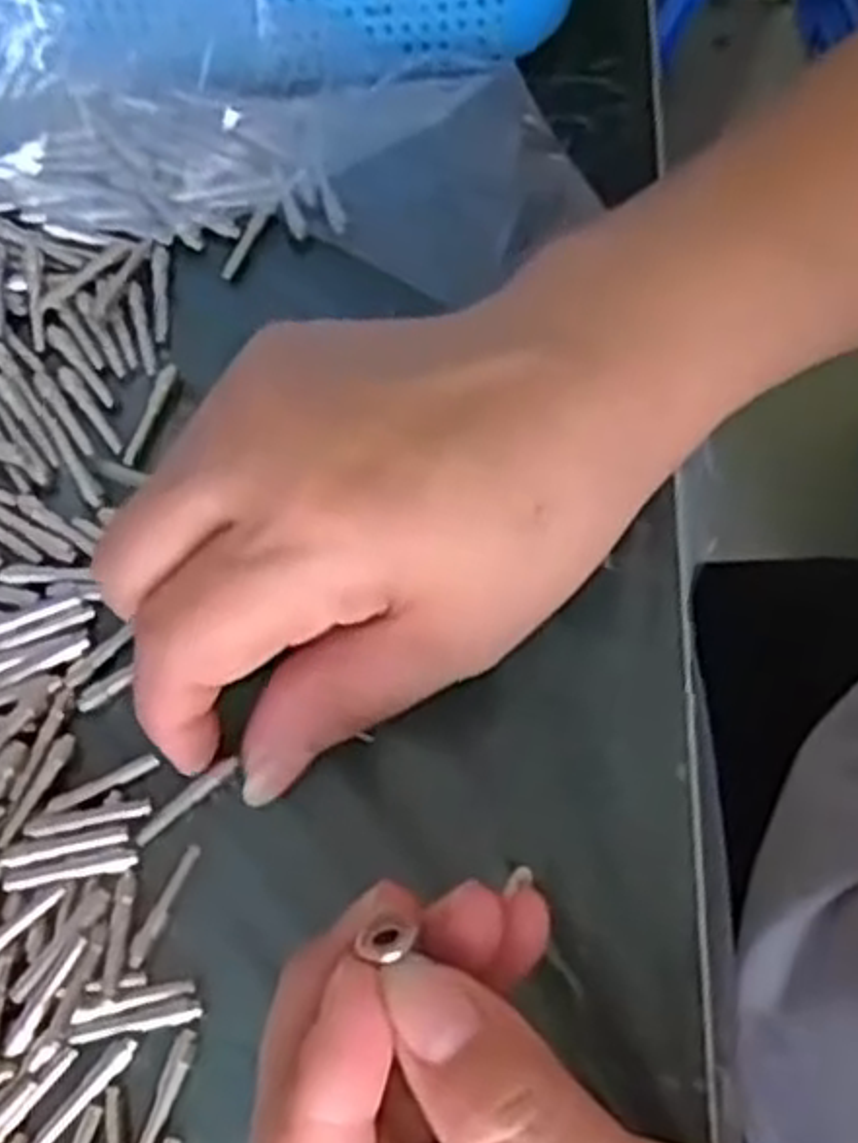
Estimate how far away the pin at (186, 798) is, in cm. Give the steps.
Opposite edges: (135, 840), (236, 761)
True size ≈ 2.9 cm
Apparent size = √((236 - 135)² + (840 - 761)²) = 128 px
Focal length ≈ 1300 px
Depth = focal length × true size / apparent size = 1300 × 2.9 / 128 = 29.5 cm
